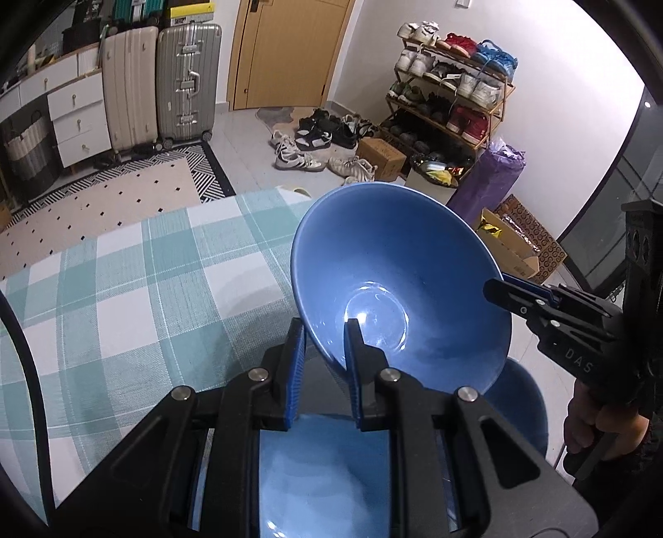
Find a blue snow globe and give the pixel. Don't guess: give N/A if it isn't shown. N/A
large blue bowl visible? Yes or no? Yes
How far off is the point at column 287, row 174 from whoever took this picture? It's 49.8 inches away.
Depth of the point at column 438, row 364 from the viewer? 6.4 inches or so.
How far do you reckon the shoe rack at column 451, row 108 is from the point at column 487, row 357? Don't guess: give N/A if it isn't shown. Roughly 55.6 inches in a straight line.
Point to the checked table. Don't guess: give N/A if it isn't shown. column 124, row 289
